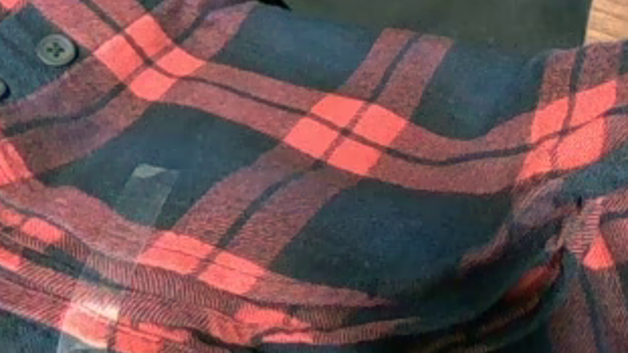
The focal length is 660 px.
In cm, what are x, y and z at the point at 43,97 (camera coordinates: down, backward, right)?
(-2.5, -22.4, -8.4)

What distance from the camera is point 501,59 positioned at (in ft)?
0.752

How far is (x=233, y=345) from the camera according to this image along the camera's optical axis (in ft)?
0.566

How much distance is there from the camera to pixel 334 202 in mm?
196

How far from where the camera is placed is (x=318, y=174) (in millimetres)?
205

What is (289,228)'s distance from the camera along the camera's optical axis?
0.190 metres

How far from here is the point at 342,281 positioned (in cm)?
17.8

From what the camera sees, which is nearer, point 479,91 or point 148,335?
point 148,335

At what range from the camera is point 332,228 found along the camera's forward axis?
0.189 metres

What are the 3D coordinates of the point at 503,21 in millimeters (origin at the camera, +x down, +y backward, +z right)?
(-61, -251, 75)

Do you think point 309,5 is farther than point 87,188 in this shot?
Yes

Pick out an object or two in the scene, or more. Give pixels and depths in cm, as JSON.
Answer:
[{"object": "red plaid shirt", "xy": [241, 210], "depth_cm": 19.3}]

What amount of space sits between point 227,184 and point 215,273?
0.096 ft

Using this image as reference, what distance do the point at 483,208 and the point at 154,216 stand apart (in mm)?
92

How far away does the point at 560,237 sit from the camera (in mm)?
164

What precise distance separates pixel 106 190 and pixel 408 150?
0.302ft

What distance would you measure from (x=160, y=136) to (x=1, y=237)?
0.055 meters

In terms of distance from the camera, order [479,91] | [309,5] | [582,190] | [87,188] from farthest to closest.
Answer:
[309,5], [479,91], [87,188], [582,190]
